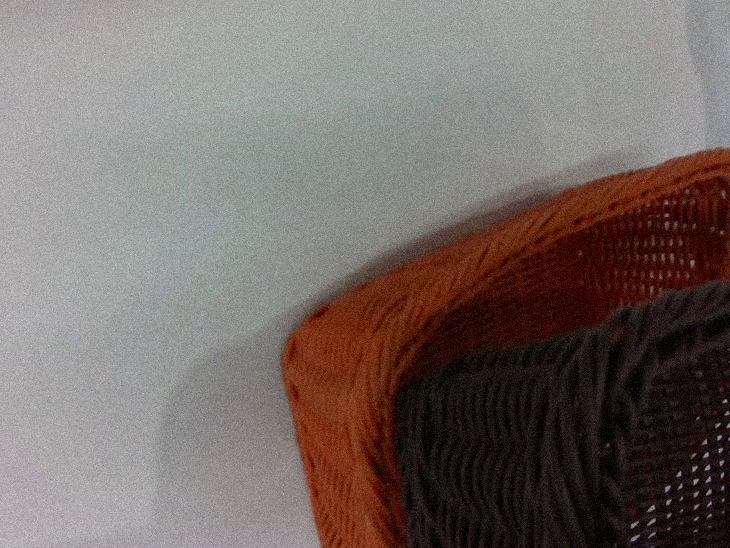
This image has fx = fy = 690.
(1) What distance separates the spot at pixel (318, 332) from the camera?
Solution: 30 cm
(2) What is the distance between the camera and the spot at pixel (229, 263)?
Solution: 29 cm
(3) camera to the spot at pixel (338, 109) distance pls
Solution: 31 cm
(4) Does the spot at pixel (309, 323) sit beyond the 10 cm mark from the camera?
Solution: Yes
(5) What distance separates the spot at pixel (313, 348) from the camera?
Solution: 29 cm
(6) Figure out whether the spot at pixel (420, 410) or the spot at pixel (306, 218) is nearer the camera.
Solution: The spot at pixel (420, 410)
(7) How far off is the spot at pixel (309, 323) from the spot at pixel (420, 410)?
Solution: 9 cm
